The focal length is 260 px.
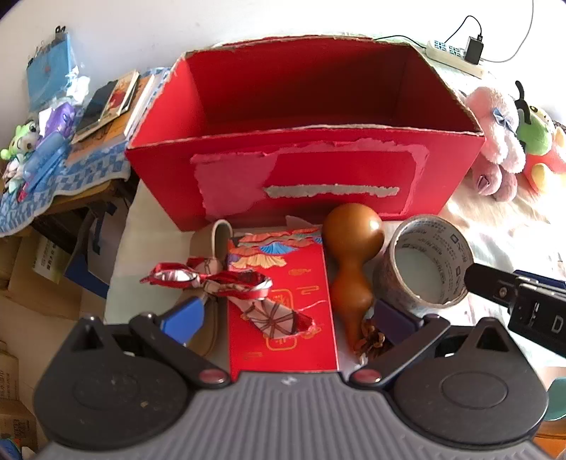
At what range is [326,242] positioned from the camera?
0.745 ft

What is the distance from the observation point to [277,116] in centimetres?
36.2

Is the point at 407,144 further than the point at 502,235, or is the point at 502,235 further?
the point at 502,235

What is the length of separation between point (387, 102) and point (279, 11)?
0.446 meters

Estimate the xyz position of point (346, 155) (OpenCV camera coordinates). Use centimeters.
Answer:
(4.1, -5.9, 18.6)

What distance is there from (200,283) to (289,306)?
0.252 feet

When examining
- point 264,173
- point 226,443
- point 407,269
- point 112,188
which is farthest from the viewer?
point 112,188

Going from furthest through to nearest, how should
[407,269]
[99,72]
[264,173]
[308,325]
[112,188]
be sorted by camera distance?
[99,72]
[112,188]
[407,269]
[264,173]
[308,325]

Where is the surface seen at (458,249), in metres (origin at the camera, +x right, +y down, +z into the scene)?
(0.152, 0.013, 0.206)

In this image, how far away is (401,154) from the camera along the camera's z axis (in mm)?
183

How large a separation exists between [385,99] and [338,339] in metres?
0.324

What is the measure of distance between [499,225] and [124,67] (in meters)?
0.972

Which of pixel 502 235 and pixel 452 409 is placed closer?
pixel 452 409

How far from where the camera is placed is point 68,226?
0.713m

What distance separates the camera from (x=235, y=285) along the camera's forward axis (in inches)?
7.13

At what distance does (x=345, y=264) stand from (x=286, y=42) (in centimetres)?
26.5

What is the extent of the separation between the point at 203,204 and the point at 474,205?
1.048ft

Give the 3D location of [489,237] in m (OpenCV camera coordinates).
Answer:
(0.238, 0.003, 0.252)

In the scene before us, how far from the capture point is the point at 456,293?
0.193m

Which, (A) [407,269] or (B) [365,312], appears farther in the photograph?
(A) [407,269]

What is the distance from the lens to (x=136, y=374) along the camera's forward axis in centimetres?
5.3

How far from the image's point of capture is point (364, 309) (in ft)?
0.680

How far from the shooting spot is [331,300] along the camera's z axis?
212 mm
